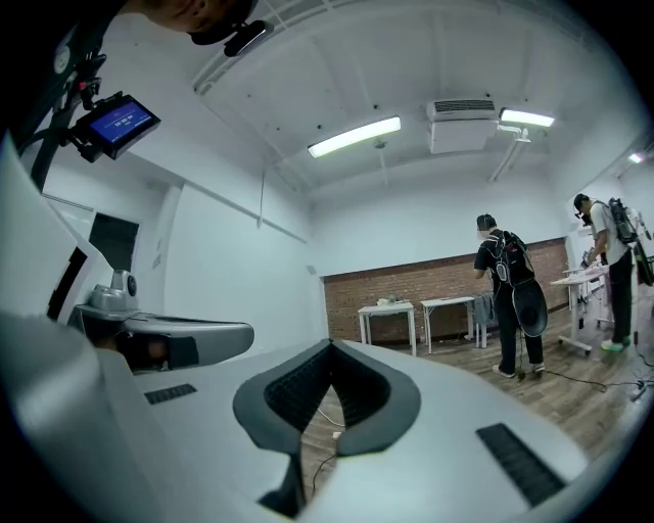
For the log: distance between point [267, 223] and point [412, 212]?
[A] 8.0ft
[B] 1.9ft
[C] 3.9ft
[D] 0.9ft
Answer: [A]
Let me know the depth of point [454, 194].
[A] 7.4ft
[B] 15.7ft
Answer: [A]
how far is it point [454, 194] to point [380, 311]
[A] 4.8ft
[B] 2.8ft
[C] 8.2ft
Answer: [C]
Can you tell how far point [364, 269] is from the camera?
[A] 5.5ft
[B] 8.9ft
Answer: [B]
